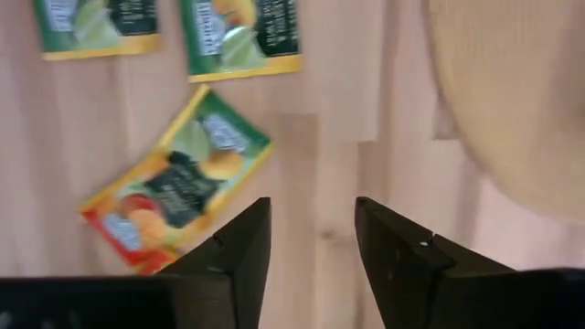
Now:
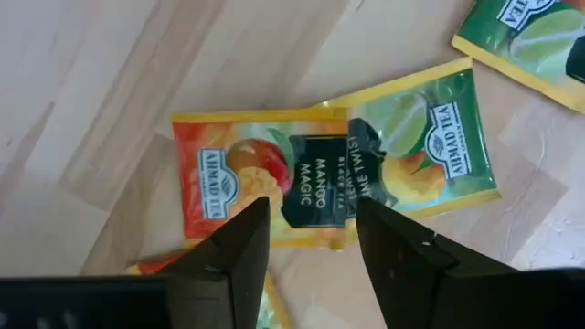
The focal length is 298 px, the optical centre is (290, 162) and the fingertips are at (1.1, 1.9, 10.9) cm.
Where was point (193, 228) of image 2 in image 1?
[131, 259]
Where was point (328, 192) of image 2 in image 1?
[183, 199]
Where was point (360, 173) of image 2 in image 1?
[193, 179]
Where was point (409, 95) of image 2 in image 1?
[188, 123]
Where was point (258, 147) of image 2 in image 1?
[130, 199]
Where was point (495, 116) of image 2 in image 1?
[246, 102]
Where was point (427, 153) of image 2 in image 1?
[218, 147]
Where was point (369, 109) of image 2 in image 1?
[173, 142]
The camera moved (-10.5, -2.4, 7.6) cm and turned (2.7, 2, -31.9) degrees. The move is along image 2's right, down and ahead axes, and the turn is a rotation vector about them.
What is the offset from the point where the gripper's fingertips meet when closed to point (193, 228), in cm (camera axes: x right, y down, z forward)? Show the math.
In image 1: (131, 259)
Lens distortion: small
With the camera's turn undone = (131, 259) rotated by (-2.7, -2, 31.9) degrees = (84, 171)
Parallax in x = 84 − 193 = -109 px
Pixels from centre = 84 − 290 = -206 px
Depth = (focal length × move right − pixels from centre × move ahead) ÷ parallax = (298 × (-10.5) − (-206) × 7.6) ÷ (-109) = (-3129 − (-1565.6)) ÷ (-109) = -1563.4 ÷ (-109) = 14.3 cm
Right of the camera = (x − centre x) × depth ÷ focal length = (193 − 290) × 14.3 ÷ 298 = -4.7 cm
Down from the camera = (y − centre y) × depth ÷ focal length = (228 − 162) × 14.3 ÷ 298 = 3.2 cm
Offset = (right, down, depth) − fingertips = (-4.7, 3.2, 14.3) − (1.1, 1.9, 10.9) = (-5.8, 1.3, 3.4) cm
Between the fingers? no
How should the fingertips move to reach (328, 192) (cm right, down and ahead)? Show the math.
In image 1: (183, 199)
Lens distortion: small
With the camera's turn undone = (183, 199) rotated by (-2.7, -2, 31.9) degrees = (164, 147)
Parallax in x = 164 − 328 = -164 px
Pixels from centre = 164 − 290 = -126 px
Depth = (focal length × move right − pixels from centre × move ahead) ÷ parallax = (298 × (-10.5) − (-126) × 7.6) ÷ (-164) = (-3129 − (-957.6)) ÷ (-164) = -2171.4 ÷ (-164) = 13.2 cm
Right of the camera = (x − centre x) × depth ÷ focal length = (328 − 290) × 13.2 ÷ 298 = 1.7 cm
Down from the camera = (y − centre y) × depth ÷ focal length = (192 − 162) × 13.2 ÷ 298 = 1.3 cm
Offset = (right, down, depth) − fingertips = (1.7, 1.3, 13.2) − (1.1, 1.9, 10.9) = (0.6, -0.6, 2.3) cm
Between the fingers? no
